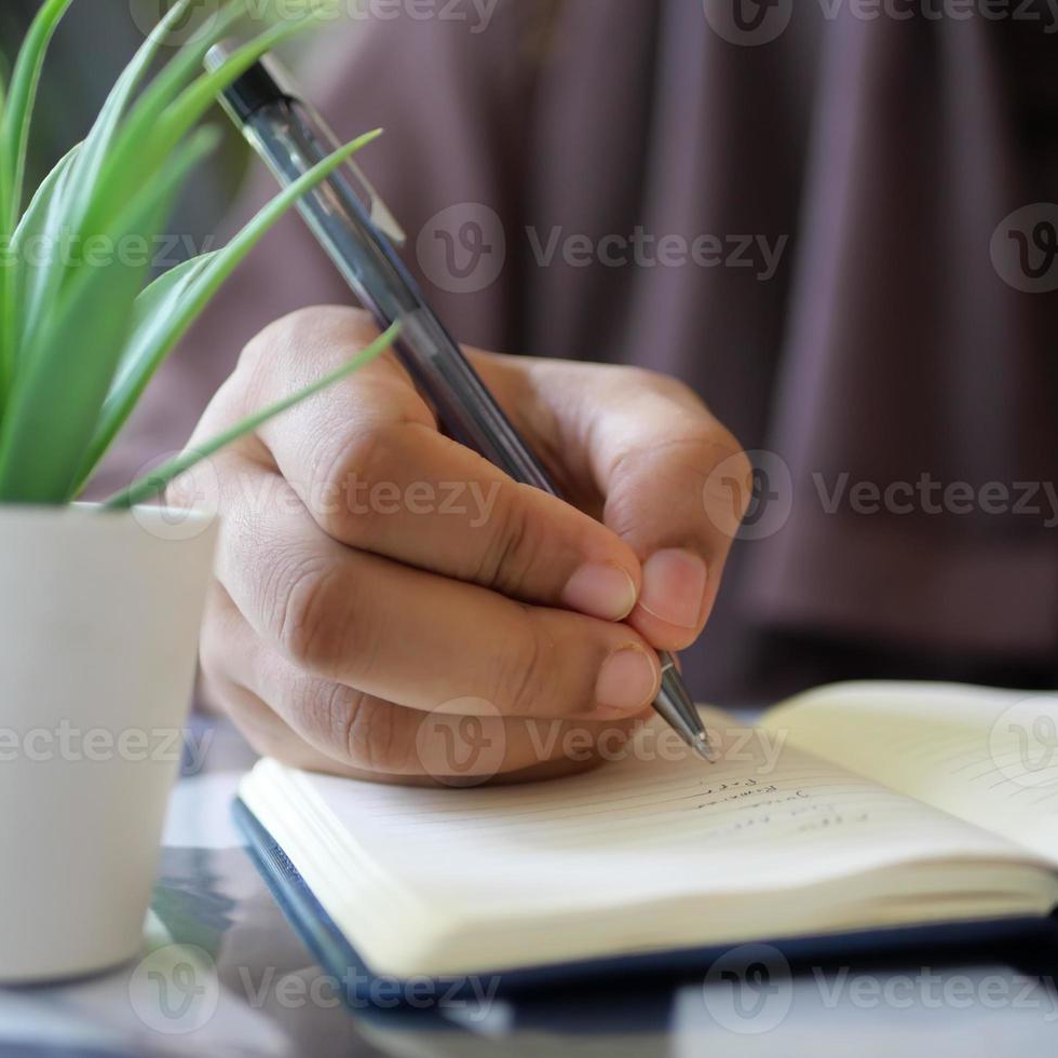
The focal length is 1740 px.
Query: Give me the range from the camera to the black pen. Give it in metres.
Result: 0.275
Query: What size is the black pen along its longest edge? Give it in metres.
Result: 0.136
